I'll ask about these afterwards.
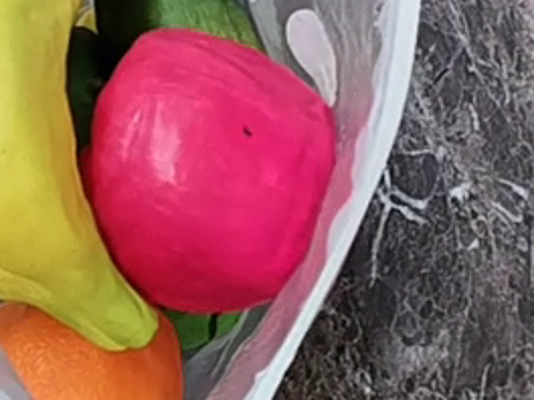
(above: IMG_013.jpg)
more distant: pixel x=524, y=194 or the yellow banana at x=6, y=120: Pixel x=524, y=194
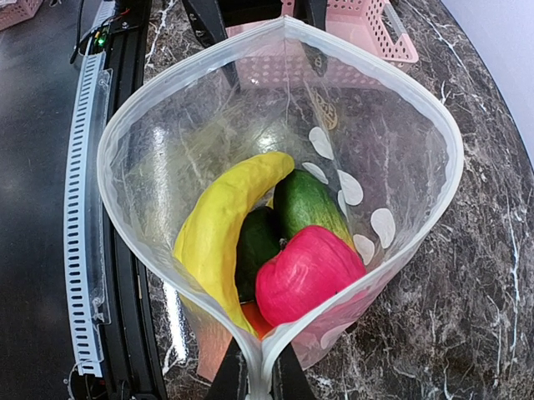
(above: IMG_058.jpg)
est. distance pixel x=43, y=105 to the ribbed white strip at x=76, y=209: 23.3 cm
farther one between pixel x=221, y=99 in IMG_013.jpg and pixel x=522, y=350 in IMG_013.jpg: Pixel x=522, y=350 in IMG_013.jpg
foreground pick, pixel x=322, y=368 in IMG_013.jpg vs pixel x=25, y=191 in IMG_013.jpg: Pixel x=25, y=191 in IMG_013.jpg
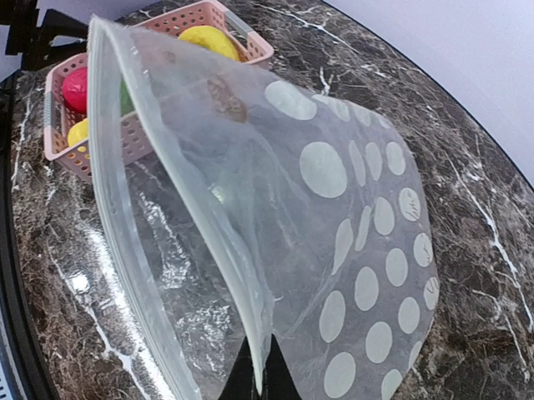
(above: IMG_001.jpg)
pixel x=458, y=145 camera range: 34.4 cm
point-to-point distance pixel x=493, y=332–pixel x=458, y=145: 26.1 cm
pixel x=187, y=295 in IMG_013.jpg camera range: 16.4 cm
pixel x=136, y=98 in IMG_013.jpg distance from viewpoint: 15.4 cm
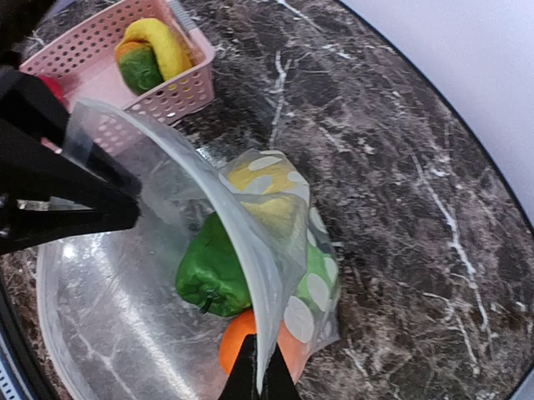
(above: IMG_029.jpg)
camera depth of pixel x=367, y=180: 33.0 cm
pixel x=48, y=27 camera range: 42.4 cm
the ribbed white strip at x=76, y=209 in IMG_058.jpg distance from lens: 34.9 cm
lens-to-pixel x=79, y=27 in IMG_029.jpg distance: 30.6 cm
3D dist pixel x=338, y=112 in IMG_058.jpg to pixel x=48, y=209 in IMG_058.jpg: 41.2 cm
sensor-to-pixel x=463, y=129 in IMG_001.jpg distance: 35.6 cm
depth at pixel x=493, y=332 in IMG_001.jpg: 23.4 cm
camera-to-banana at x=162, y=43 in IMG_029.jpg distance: 30.4 cm
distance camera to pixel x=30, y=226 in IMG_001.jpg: 31.2 cm
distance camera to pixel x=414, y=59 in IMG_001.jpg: 44.1 cm
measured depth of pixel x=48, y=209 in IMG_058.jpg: 34.8 cm
